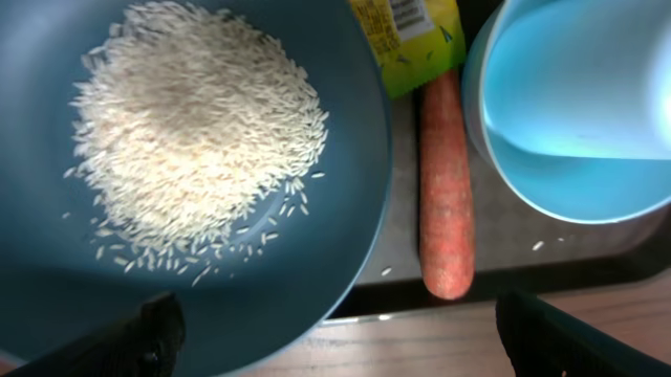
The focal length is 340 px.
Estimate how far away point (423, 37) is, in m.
0.141
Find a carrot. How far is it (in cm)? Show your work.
Pixel: (446, 199)
Endpoints: (420, 184), (469, 184)
Size in pixels = 469 - 420 = 49 px
Physical size ≈ 2.3 cm
Distance from the camera = focal length * physical size / size in pixels = 340 * 2.3 / 49 = 16.0 cm
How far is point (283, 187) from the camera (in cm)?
18.0
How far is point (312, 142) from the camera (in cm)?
17.4
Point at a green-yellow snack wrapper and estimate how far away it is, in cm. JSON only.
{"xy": [411, 27], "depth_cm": 13.9}
